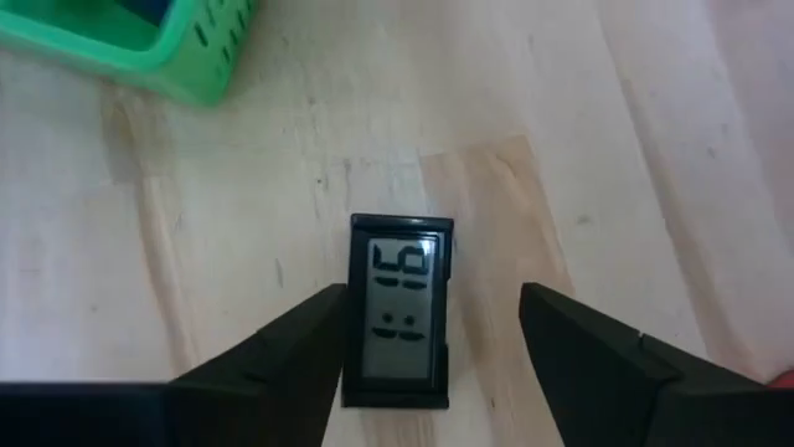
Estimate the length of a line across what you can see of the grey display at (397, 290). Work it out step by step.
Physical size ≈ 5.6 cm
Endpoints: (394, 408), (400, 217)
Size in pixels = √((400 - 394)² + (408 - 217)²) = 191 px
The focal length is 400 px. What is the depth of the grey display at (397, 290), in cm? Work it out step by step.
Depth = focal length × physical size / size in pixels = 400 × 5.6 / 191 = 11.7 cm
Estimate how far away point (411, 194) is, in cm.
14.6
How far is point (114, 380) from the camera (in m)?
0.133
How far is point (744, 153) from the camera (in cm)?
15.6
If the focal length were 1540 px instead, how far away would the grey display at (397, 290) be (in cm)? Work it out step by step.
Depth = focal length × physical size / size in pixels = 1540 × 5.6 / 191 = 45.2 cm
